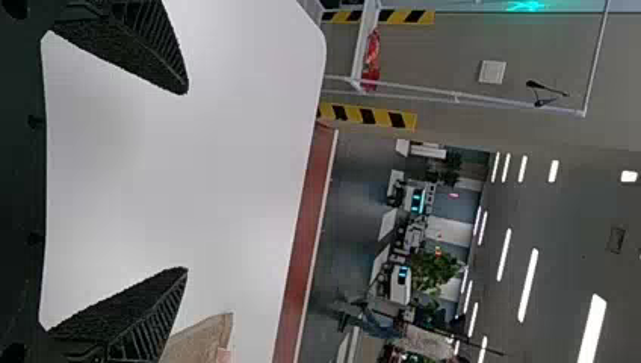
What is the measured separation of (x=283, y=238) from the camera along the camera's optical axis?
0.536 meters

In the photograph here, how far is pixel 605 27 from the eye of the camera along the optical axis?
1654 millimetres

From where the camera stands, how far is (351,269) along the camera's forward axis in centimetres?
479.1

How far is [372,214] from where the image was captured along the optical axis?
559.6cm

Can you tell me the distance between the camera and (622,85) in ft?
5.321

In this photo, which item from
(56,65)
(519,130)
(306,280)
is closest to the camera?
(56,65)

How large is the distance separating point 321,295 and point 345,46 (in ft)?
8.650

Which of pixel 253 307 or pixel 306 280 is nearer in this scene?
pixel 253 307

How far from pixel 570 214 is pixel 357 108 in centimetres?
406.7

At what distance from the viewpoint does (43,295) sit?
213 mm

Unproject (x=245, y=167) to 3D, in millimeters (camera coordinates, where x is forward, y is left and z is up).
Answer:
(401, 92, 16)

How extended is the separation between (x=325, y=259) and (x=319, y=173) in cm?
111.6

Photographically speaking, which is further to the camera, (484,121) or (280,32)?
(484,121)

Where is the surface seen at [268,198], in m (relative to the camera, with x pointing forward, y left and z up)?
(0.466, 0.074, -0.027)

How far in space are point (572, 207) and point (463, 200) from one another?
761.0cm

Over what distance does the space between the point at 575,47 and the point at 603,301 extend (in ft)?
9.154

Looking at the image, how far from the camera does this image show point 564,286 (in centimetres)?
420.2

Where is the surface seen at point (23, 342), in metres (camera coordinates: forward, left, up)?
(0.106, 0.097, -0.053)

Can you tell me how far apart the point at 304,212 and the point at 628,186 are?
320.8cm

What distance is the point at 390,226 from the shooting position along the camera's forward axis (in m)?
7.825

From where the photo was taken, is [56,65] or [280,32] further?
[280,32]

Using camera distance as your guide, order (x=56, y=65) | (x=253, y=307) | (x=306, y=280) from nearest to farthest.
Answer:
(x=56, y=65), (x=253, y=307), (x=306, y=280)

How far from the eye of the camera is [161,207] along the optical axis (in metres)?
0.290
